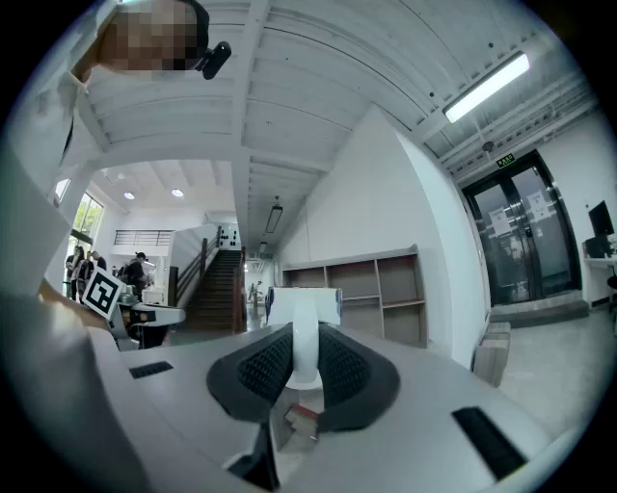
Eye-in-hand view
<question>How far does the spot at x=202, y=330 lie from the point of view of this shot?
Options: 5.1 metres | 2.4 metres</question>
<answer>2.4 metres</answer>
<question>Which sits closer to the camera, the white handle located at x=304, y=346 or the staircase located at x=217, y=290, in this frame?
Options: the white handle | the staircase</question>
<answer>the white handle</answer>
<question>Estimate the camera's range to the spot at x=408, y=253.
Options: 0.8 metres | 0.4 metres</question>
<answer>0.8 metres</answer>
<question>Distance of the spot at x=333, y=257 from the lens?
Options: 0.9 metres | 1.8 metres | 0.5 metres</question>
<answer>1.8 metres</answer>
